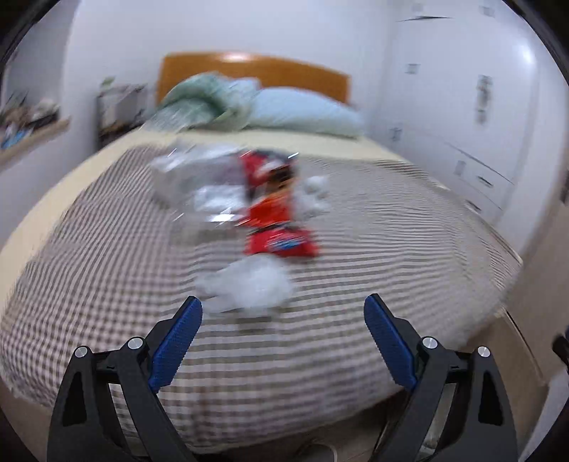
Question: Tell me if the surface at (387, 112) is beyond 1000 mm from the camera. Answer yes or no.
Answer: Yes

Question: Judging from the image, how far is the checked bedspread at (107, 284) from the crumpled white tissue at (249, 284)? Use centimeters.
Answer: Just about 17.5 cm.

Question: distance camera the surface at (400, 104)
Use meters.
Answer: 1.605 m, roughly.

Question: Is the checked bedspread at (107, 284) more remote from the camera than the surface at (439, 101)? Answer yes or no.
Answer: No

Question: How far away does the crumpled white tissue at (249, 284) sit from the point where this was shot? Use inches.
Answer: Its depth is about 8.3 in.

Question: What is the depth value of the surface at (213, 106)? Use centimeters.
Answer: It's 87.0 cm away.

